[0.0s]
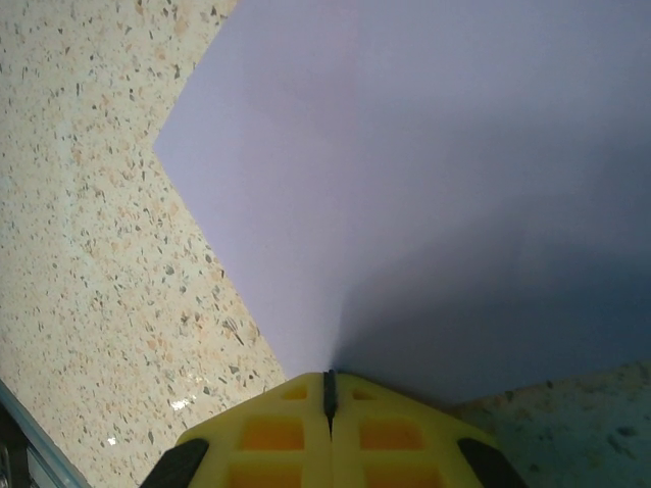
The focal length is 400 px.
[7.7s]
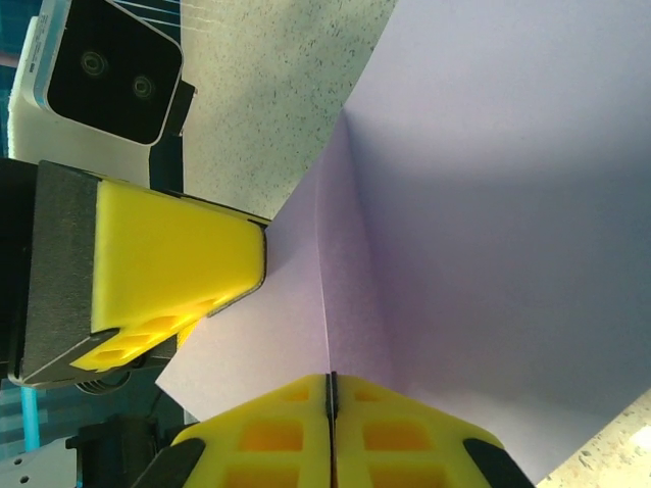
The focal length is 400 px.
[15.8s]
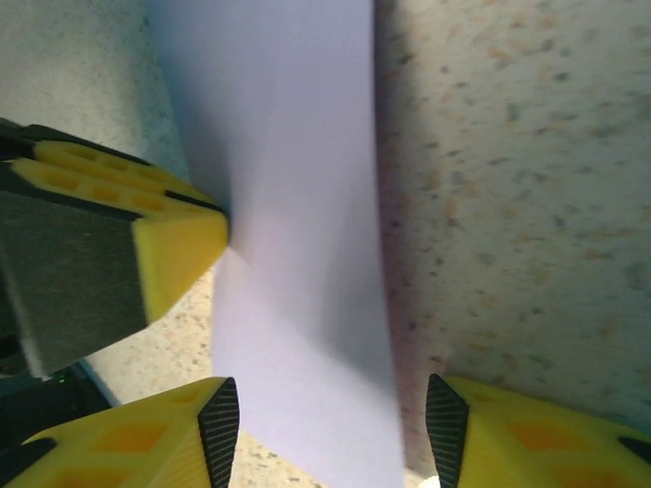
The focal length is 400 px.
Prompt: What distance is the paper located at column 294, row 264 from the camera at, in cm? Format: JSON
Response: {"answer_cm": 12.5}

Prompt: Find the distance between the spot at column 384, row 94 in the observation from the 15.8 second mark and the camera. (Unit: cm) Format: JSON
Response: {"answer_cm": 9.0}

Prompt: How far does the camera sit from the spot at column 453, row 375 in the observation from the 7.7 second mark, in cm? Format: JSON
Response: {"answer_cm": 14.2}

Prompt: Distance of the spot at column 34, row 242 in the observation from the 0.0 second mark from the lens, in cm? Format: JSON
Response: {"answer_cm": 19.1}

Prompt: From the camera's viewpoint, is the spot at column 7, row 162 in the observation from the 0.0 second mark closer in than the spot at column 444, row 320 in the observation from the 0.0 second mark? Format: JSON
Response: {"answer": false}

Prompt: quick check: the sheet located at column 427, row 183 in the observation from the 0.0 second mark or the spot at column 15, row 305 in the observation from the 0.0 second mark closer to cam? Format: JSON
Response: {"answer": "sheet located at column 427, row 183 in the observation from the 0.0 second mark"}

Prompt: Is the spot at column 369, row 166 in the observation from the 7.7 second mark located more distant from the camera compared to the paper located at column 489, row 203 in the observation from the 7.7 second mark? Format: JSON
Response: {"answer": true}

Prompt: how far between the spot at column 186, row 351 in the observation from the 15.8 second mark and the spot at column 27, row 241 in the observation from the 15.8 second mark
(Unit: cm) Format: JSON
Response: {"answer_cm": 11.8}

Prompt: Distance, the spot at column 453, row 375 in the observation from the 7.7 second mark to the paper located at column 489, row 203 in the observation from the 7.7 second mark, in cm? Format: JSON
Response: {"answer_cm": 6.2}

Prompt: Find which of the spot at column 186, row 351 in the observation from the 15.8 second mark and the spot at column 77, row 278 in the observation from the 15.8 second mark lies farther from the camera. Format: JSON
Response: {"answer": "spot at column 186, row 351 in the observation from the 15.8 second mark"}

